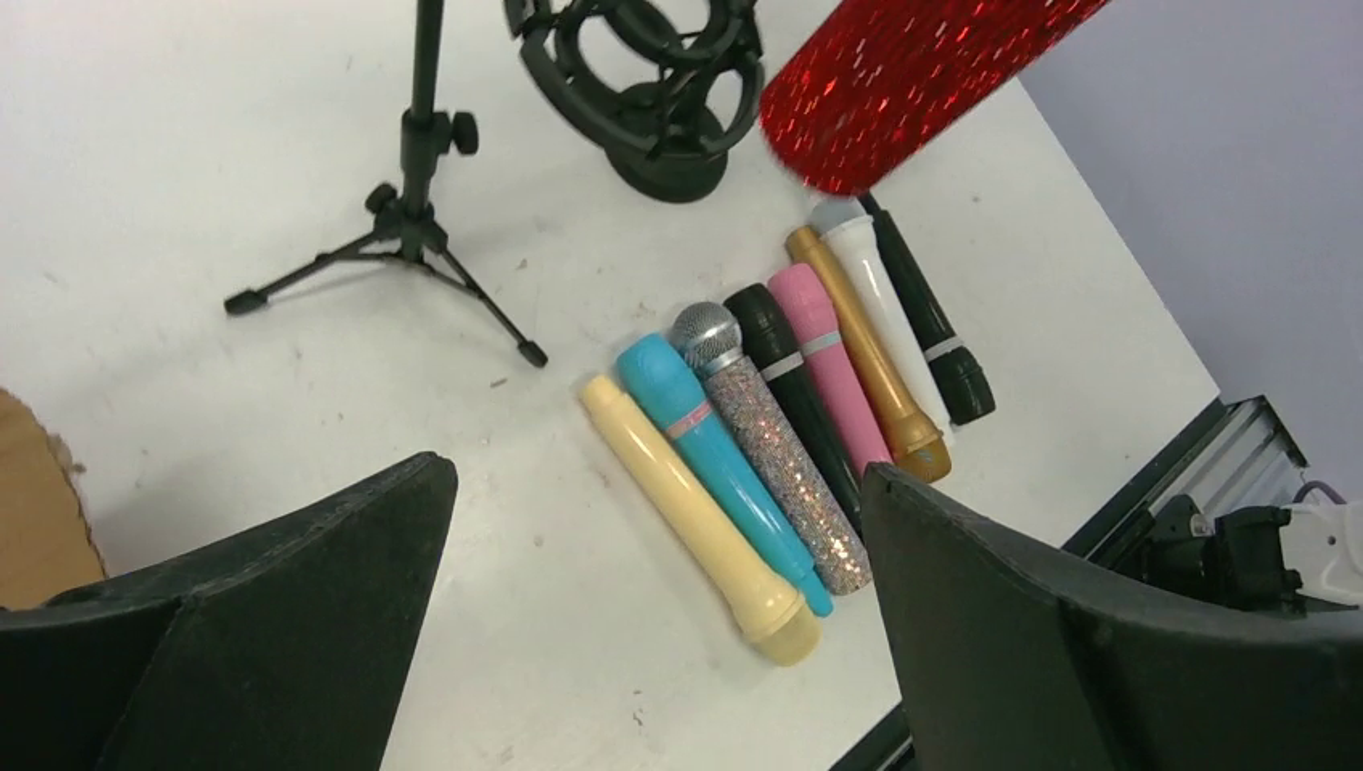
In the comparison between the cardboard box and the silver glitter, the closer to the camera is the cardboard box.
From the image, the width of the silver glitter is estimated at 3.7 centimeters.
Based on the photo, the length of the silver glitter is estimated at 18.5 centimeters.
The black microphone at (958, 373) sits 58.7 centimeters from the camera.
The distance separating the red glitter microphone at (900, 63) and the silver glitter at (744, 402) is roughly 36.1 centimeters.
